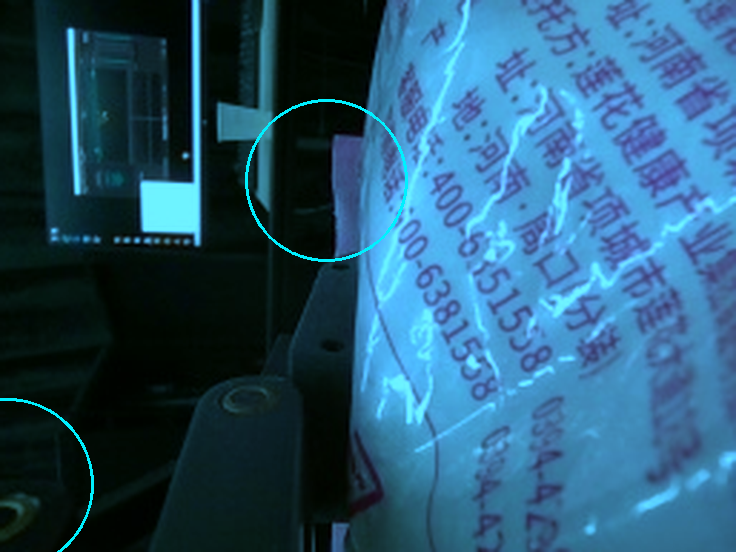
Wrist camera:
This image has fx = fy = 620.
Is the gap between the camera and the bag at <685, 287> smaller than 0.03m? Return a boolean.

False

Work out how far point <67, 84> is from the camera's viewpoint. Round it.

1.7m

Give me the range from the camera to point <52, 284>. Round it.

2.1m

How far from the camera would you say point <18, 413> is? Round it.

2.2m

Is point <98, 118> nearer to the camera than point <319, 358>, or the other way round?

Point <319, 358>

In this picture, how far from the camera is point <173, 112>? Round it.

1.7m

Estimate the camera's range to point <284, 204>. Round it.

1.2m

